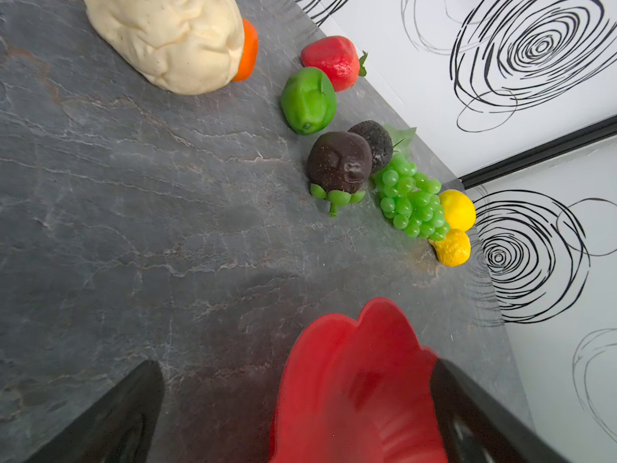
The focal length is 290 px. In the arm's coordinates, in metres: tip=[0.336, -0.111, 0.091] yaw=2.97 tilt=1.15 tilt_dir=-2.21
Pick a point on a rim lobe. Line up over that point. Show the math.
Rim lobe: at (358, 392)
Spot straight below the gripper: (171, 376)
Gap right in the picture: about 0.153 m
Gap up in the picture: about -0.013 m
Picture right, in the arm's axes = (cos(yaw), sin(yaw)) = (cos(2.97), sin(2.97)) = (-0.985, 0.171)
Picture up, in the arm's axes = (-sin(yaw), cos(yaw)) = (-0.171, -0.985)
Move = gap right * picture right + gap up * picture up = 0.153 * (-0.985, 0.171) + (-0.013) * (-0.171, -0.985) = (-0.148, 0.039) m
Target = tip + move = (0.336, -0.111) + (-0.148, 0.039) = (0.188, -0.072) m
Length of the move = sqrt((-0.148)^2 + 0.039^2) = 0.153 m
Already lined up (within 0.02 m)? 0.153 >= 0.02, so no
